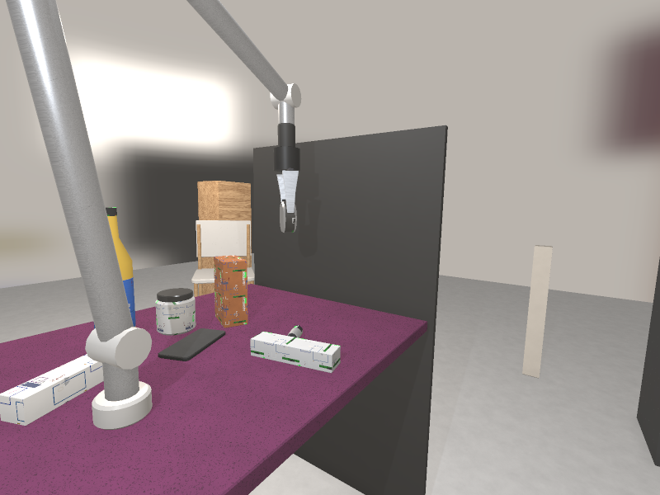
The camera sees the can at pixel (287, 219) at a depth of 856 millimetres.
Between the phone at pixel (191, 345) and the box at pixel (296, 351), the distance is 244 millimetres.
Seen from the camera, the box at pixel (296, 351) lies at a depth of 645 millimetres.
